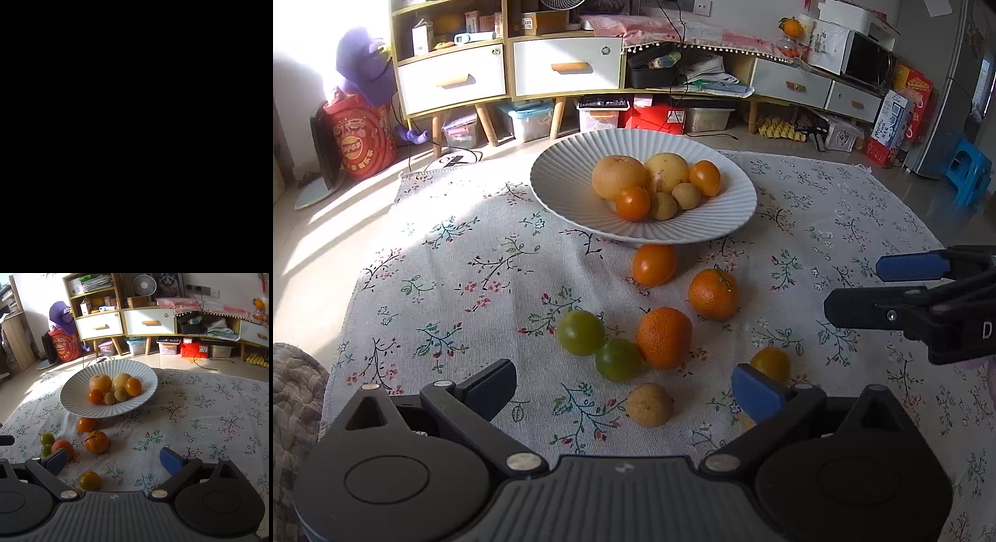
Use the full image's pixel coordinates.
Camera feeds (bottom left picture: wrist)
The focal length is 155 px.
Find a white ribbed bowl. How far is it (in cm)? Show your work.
Pixel: (73, 405)
Edge pixels: (60, 398), (157, 379)
Size in the image = sqrt((157 - 60)**2 + (398 - 379)**2) = 99 px
Real size ~ 20.3 cm
Distance from the camera = focal length * real size / size in the image = 155 * 20.3 / 99 = 31.8 cm
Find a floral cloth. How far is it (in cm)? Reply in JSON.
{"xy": [208, 417], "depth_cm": 24.7}
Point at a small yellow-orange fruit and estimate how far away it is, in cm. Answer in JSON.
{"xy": [89, 480], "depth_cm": 19.3}
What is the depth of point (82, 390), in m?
0.351
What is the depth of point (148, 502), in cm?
4.9
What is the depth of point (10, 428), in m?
0.323
